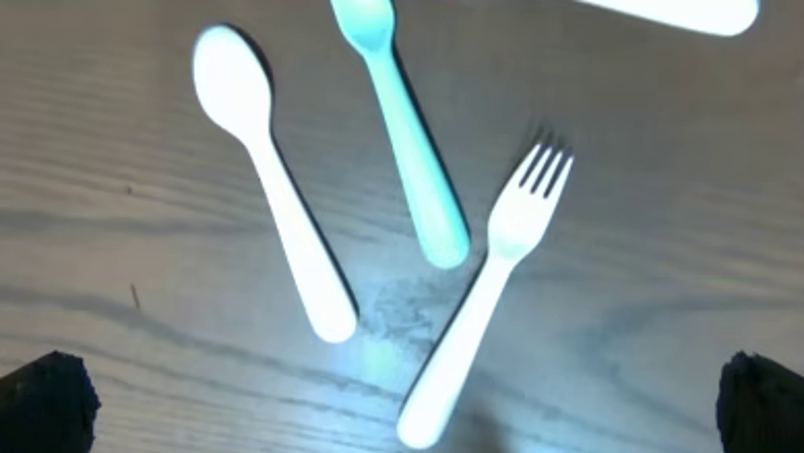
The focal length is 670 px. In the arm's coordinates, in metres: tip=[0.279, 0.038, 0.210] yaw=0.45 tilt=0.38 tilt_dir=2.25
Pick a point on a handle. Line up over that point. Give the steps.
Handle: pixel (437, 214)
Spot straight below the gripper: (437, 185)
Gap right in the picture ≈ 0.000 m
Gap up in the picture ≈ -0.013 m
Picture right, in the arm's axes = (cos(yaw), sin(yaw)) = (cos(0.45), sin(0.45)) = (0.900, 0.435)
Picture up, in the arm's axes = (-sin(yaw), cos(yaw)) = (-0.435, 0.900)
Move = gap right * picture right + gap up * picture up = 0.000 * (0.900, 0.435) + (-0.013) * (-0.435, 0.900) = (0.006, -0.012) m
Goal = tip + move = (0.279, 0.038) + (0.006, -0.012) = (0.285, 0.026) m
Length of the move = sqrt(0.006^2 + (-0.012)^2) = 0.013 m
Already lined up (within 0.02 m)? 0.013 < 0.02, so yes
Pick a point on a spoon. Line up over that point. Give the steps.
Spoon: pixel (234, 89)
Spot straight below the gripper: (437, 185)
Gap right in the picture ≈ -0.096 m
Gap up in the picture ≈ 0.042 m
Picture right, in the arm's axes = (cos(yaw), sin(yaw)) = (cos(0.45), sin(0.45)) = (0.900, 0.435)
Picture up, in the arm's axes = (-sin(yaw), cos(yaw)) = (-0.435, 0.900)
Move = gap right * picture right + gap up * picture up = -0.096 * (0.900, 0.435) + 0.042 * (-0.435, 0.900) = (-0.105, -0.004) m
Goal = tip + move = (0.279, 0.038) + (-0.105, -0.004) = (0.174, 0.034) m
Length of the move = sqrt((-0.105)^2 + (-0.004)^2) = 0.105 m
Already lined up (within 0.02 m)? 0.105 >= 0.02, so no
